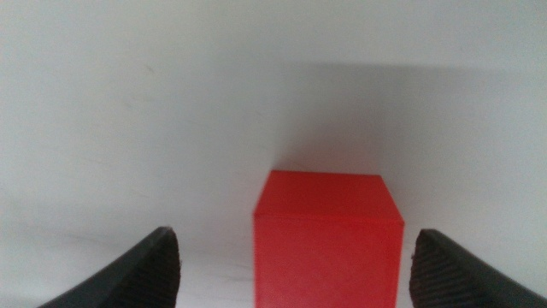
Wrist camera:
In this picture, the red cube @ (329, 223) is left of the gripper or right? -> right
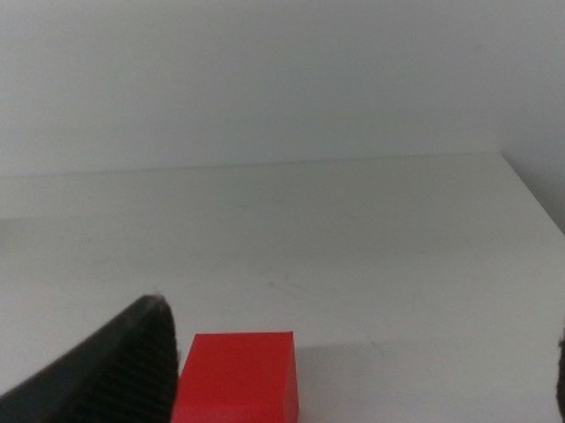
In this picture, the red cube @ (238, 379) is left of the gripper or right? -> left
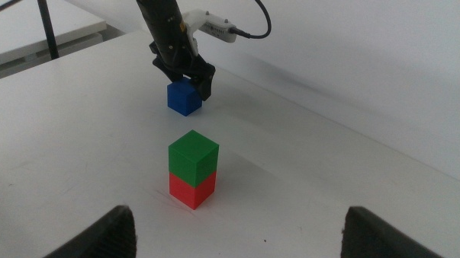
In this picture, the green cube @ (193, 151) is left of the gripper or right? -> left
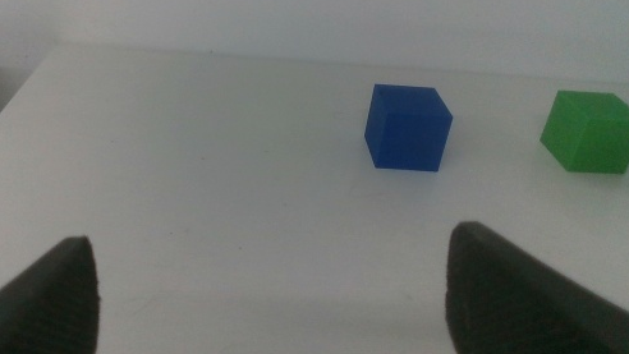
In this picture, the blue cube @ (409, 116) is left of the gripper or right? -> right
